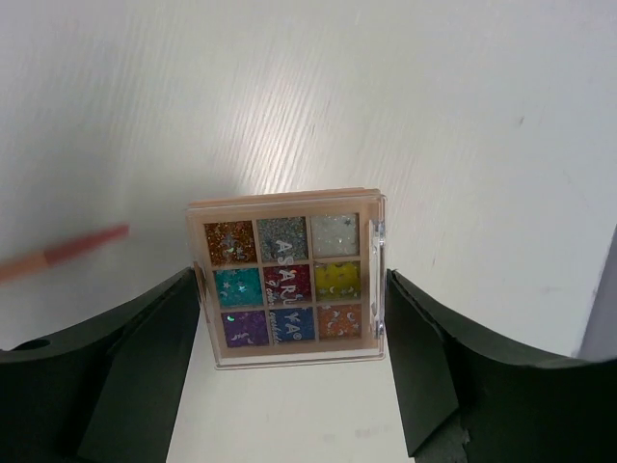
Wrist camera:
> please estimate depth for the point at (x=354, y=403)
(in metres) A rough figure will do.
Estimated at 0.33 metres.
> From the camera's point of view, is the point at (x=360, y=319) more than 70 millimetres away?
yes
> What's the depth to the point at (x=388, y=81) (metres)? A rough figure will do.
It's 0.30 metres away.
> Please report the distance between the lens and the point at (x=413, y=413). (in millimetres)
107 millimetres or so.
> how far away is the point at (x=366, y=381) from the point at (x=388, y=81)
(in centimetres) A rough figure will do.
~25 centimetres
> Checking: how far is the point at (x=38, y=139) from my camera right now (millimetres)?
The camera is 232 millimetres from the point at (x=38, y=139).
